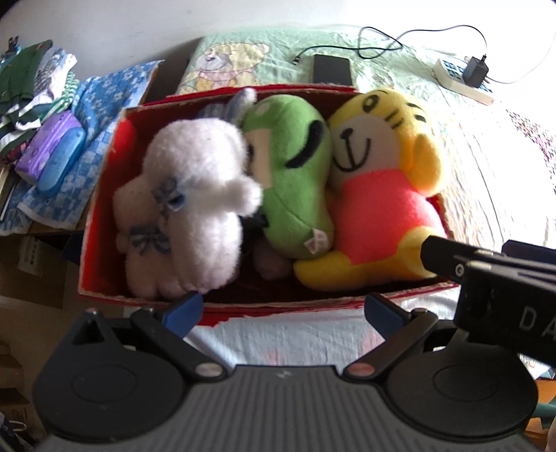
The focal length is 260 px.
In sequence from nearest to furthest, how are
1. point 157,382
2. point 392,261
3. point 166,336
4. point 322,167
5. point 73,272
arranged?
1. point 157,382
2. point 166,336
3. point 392,261
4. point 322,167
5. point 73,272

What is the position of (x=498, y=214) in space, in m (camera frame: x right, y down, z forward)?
(0.361, -0.023, 0.325)

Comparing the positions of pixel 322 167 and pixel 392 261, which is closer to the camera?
pixel 392 261

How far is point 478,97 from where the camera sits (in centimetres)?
41.5

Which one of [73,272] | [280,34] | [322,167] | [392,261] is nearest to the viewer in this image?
[392,261]

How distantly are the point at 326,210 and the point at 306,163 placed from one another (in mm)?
42

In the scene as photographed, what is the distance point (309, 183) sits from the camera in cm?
18.3

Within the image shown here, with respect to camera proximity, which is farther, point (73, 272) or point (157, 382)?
point (73, 272)

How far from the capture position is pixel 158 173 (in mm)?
152

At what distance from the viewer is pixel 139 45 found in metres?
0.47

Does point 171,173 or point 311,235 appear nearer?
point 171,173

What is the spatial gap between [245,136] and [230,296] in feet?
0.46

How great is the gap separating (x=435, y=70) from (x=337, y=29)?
264 millimetres

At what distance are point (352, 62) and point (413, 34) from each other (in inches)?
10.42

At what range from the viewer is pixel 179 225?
152mm

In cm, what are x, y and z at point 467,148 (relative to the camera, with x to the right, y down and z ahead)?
(33.9, -14.7, 37.3)

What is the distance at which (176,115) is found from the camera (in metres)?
0.23

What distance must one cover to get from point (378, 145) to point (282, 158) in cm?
7.5

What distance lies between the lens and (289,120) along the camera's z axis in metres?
0.17

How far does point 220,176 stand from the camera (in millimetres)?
158

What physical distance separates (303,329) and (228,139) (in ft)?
0.68

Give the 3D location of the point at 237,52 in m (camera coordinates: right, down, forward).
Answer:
(-0.103, -0.372, 0.448)

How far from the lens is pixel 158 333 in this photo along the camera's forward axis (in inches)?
2.87
